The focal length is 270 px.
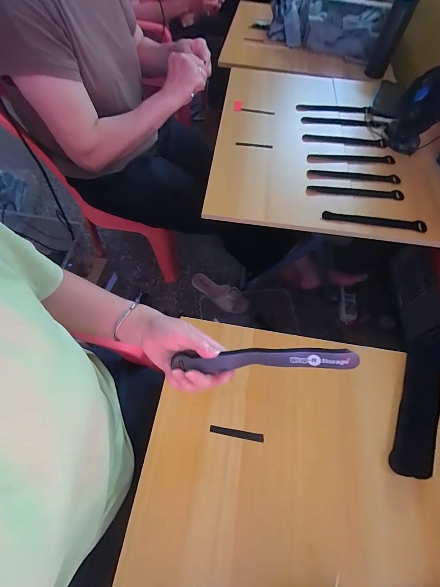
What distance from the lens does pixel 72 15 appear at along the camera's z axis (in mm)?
597

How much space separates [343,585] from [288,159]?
0.710m

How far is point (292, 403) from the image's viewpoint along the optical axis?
1.447 feet

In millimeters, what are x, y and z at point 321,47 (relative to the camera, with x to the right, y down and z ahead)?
(414, -999, 1112)

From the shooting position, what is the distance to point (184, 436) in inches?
16.15

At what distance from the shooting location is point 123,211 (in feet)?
2.591

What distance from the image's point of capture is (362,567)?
1.036 ft

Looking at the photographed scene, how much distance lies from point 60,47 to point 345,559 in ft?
3.371

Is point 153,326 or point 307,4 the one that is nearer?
point 153,326

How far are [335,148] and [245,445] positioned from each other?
0.671 metres

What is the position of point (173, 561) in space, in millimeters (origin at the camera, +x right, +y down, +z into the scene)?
(-59, 338, 344)

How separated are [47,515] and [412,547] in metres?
0.392

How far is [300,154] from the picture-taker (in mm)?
634

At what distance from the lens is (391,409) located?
0.398m

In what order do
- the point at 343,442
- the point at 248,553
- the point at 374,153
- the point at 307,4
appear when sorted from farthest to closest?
the point at 307,4 → the point at 374,153 → the point at 343,442 → the point at 248,553

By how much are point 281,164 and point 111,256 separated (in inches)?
34.84

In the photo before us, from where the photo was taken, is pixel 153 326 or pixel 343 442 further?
pixel 343 442

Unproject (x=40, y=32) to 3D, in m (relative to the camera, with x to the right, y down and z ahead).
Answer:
(-0.382, -0.553, 0.582)

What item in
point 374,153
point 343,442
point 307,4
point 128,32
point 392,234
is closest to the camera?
point 343,442

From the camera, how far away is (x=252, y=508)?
380 mm

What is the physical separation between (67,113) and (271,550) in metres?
0.910

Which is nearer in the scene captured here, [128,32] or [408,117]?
[408,117]

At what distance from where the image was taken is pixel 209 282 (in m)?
1.050
